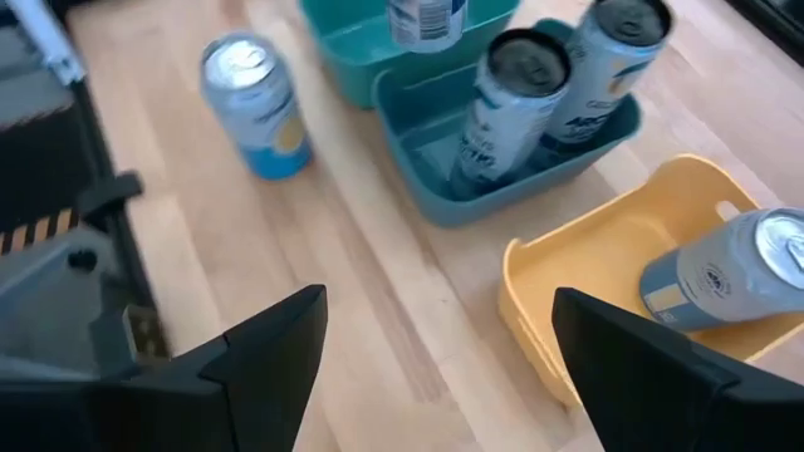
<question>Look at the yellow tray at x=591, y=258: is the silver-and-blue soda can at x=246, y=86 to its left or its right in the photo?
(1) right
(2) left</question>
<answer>(2)</answer>
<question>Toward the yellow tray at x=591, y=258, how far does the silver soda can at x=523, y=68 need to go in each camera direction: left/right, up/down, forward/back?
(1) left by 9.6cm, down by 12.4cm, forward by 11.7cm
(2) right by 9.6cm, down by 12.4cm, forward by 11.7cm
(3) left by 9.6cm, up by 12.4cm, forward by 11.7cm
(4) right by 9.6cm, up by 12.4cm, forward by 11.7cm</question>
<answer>(2)</answer>
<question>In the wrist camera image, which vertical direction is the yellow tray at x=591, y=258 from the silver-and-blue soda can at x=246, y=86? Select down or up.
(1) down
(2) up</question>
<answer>(1)</answer>
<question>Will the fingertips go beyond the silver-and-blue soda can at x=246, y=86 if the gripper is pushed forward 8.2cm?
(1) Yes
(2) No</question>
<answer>(2)</answer>
